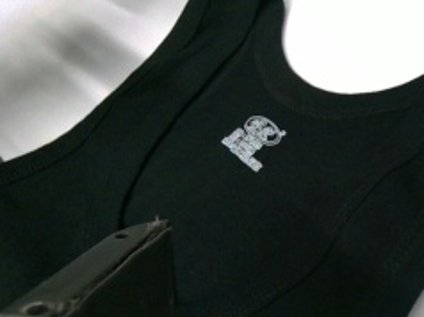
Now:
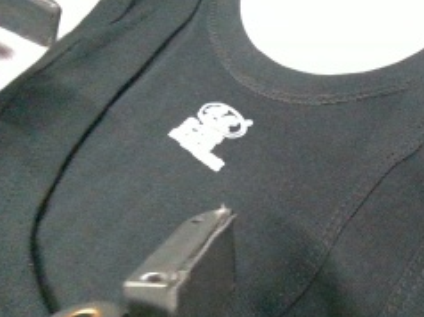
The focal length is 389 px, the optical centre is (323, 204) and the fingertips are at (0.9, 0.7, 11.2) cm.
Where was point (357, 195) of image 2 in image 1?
[360, 193]
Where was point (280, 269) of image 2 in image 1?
[300, 249]
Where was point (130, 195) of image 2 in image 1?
[191, 188]
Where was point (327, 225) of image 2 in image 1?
[337, 216]
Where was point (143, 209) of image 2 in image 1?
[200, 200]
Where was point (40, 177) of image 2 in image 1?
[125, 173]
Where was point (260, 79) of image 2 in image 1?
[293, 97]
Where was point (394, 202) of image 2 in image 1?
[388, 199]
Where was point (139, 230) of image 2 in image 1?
[197, 216]
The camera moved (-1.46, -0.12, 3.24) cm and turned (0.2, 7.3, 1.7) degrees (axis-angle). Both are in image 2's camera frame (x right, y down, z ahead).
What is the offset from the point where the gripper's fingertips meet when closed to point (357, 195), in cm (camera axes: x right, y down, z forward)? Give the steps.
In image 1: (360, 193)
Lens distortion: small
With the camera's turn undone = (360, 193) rotated by (-0.2, -7.3, -1.7) degrees = (310, 194)
Shift in x = 310 - 357 = -47 px
Pixels from centre = 310 - 323 = -13 px
Depth = (focal length * move right - pixels from centre * move ahead) / shift = (389 * (-1.46) - (-13) * 3.24) / (-47) = (-567.94 - (-42.12)) / (-47) = -525.82 / (-47) = 11.2 cm
Right of the camera = (x - centre x) * depth / focal length = (357 - 323) * 11.2 / 389 = 1.0 cm
Down from the camera = (y - centre y) * depth / focal length = (195 - 204) * 11.2 / 389 = -0.3 cm
Offset = (right, down, depth) - fingertips = (1.0, -0.3, 11.2) - (0.9, 0.7, 11.2) = (0.1, -1.0, 0.0) cm
Is that point where the fingertips would close? yes
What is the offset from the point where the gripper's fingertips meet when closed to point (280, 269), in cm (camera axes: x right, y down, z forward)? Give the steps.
In image 1: (300, 249)
Lens distortion: small
With the camera's turn undone = (300, 249) rotated by (-0.2, -7.3, -1.7) degrees = (251, 253)
Shift in x = 251 - 280 = -29 px
Pixels from centre = 251 - 323 = -72 px
Depth = (focal length * move right - pixels from centre * move ahead) / shift = (389 * (-1.46) - (-72) * 3.24) / (-29) = (-567.94 - (-233.28)) / (-29) = -334.66 / (-29) = 11.5 cm
Right of the camera = (x - centre x) * depth / focal length = (280 - 323) * 11.5 / 389 = -1.3 cm
Down from the camera = (y - centre y) * depth / focal length = (269 - 204) * 11.5 / 389 = 1.9 cm
Offset = (right, down, depth) - fingertips = (-1.3, 1.9, 11.5) - (0.9, 0.7, 11.2) = (-2.2, 1.2, 0.3) cm
Is that point where the fingertips would close? maybe
